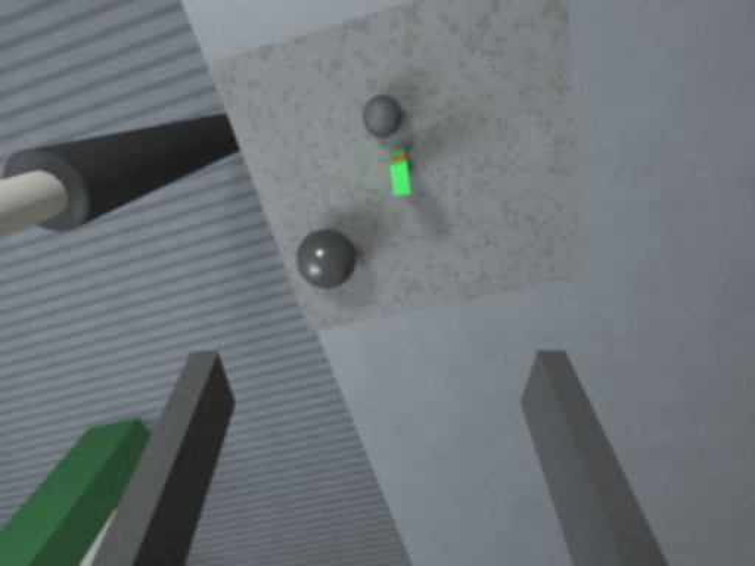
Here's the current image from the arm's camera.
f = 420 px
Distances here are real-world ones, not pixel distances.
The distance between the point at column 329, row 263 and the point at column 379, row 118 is 15 cm.
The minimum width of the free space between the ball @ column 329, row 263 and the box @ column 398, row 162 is 8 cm.
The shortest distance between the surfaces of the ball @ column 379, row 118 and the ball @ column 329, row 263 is 11 cm.
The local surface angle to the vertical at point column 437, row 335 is 90 deg.
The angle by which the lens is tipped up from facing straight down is 26 deg.
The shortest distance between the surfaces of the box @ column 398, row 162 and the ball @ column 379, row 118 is 2 cm.
